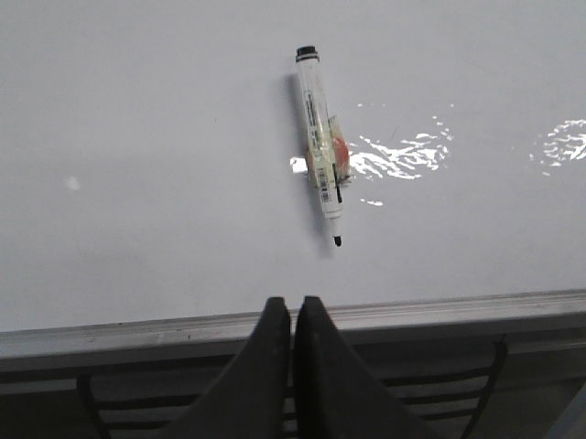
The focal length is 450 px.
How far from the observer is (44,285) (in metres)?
0.314

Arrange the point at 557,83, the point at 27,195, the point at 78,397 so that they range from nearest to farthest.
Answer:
the point at 27,195 < the point at 557,83 < the point at 78,397

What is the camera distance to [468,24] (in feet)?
1.061

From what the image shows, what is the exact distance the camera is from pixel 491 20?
1.064 ft

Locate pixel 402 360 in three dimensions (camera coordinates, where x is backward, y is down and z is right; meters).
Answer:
(-0.431, 0.151, 0.103)

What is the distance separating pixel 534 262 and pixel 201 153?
0.259 meters

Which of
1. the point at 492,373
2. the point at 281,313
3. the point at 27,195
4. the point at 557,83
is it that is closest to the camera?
the point at 281,313

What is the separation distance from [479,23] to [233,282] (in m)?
0.254

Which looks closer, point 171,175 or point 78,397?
point 171,175

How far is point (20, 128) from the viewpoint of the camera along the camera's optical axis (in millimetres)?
304

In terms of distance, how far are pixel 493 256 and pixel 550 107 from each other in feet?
0.383

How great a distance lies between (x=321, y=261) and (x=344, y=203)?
45 mm

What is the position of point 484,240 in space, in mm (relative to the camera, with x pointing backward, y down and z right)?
(-338, 30, 142)

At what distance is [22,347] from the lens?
12.33 inches

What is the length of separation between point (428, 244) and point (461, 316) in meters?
0.059

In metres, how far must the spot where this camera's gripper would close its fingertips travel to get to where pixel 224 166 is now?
0.215

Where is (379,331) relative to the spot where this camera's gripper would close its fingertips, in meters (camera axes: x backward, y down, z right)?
(-0.219, 0.064, 0.064)

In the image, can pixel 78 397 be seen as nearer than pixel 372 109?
No

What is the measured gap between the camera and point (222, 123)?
31.5cm

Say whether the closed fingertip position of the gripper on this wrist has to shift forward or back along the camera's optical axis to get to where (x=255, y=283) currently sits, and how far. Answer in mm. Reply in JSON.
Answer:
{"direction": "forward", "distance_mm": 210}

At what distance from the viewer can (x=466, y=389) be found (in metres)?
0.465

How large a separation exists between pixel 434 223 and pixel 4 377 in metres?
0.354

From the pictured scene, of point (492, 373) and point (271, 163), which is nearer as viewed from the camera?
point (271, 163)

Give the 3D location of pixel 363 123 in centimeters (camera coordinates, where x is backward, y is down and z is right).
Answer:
(-32.3, -5.5, 5.0)

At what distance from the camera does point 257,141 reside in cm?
31.8

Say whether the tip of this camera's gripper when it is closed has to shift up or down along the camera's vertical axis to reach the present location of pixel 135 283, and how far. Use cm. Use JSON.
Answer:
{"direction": "down", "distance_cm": 2.5}

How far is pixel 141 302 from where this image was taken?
1.050 ft
